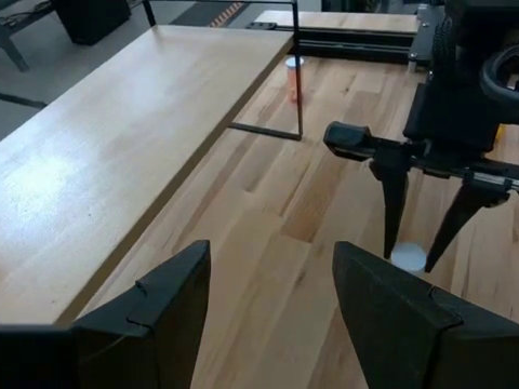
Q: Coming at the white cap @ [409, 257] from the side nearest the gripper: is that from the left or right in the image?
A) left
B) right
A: A
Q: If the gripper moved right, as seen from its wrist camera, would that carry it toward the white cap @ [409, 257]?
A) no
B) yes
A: B
